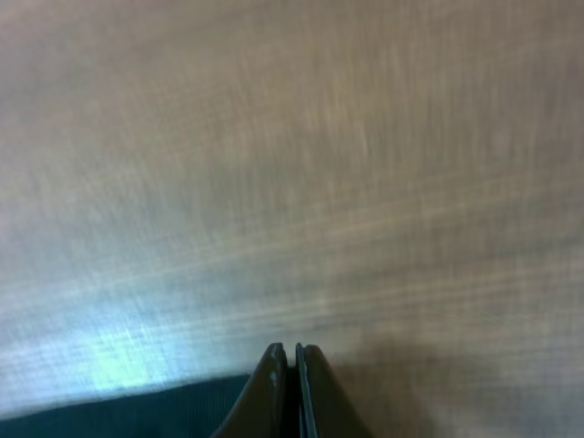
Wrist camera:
| alignment offset from the gripper's centerline to the dark green corduroy garment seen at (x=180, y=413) | Left by 0.04 m; down by 0.04 m. |
